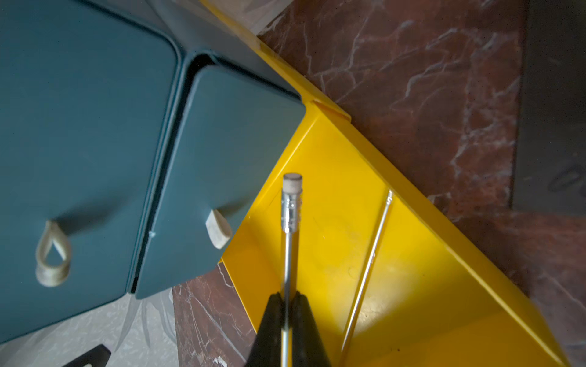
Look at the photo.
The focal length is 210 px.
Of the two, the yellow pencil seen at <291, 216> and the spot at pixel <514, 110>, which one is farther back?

spot at pixel <514, 110>

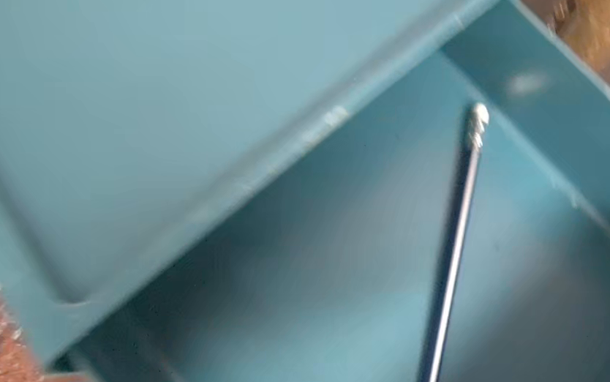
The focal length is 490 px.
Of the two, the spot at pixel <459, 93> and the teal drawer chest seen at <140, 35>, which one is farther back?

spot at pixel <459, 93>

